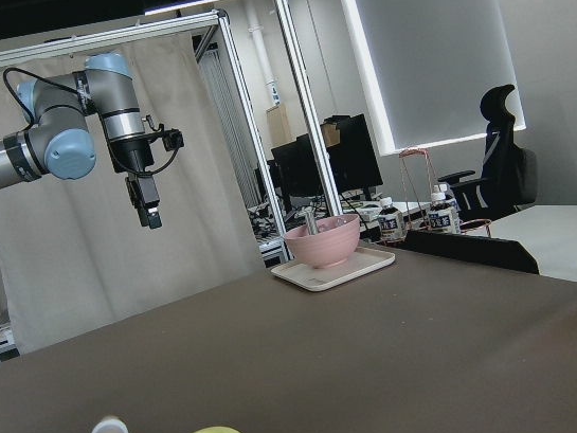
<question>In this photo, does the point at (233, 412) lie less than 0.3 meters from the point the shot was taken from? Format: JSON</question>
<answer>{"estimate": false}</answer>
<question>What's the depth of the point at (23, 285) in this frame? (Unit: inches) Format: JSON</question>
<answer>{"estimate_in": 68.3}</answer>
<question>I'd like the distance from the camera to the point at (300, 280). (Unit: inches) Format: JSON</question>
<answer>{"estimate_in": 45.3}</answer>
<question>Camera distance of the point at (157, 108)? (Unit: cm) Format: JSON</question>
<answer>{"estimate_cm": 188.0}</answer>
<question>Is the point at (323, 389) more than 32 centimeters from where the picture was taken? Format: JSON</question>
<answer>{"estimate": true}</answer>
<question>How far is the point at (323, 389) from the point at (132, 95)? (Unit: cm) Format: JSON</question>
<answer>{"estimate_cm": 59.8}</answer>
